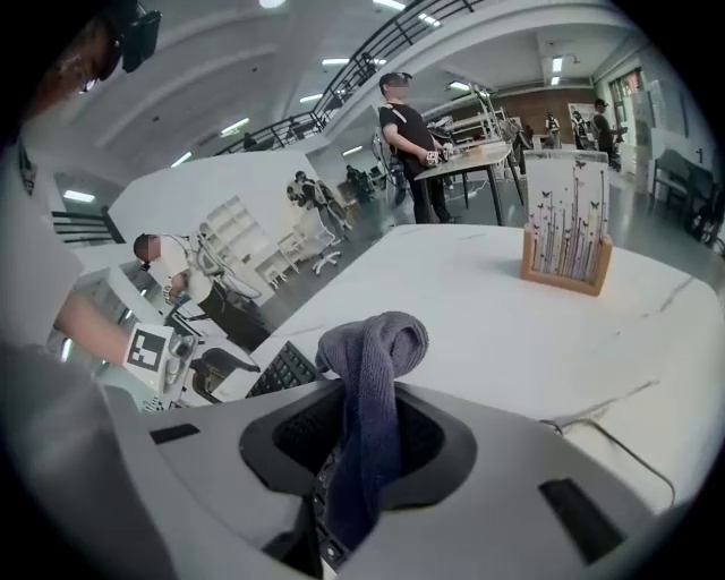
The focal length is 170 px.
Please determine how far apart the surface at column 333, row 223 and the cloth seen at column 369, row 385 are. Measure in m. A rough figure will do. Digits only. 3.2
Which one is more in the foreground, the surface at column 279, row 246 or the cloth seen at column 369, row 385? cloth seen at column 369, row 385
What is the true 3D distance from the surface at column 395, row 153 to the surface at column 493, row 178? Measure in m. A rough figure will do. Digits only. 0.8
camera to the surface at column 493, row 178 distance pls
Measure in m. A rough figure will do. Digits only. 0.8
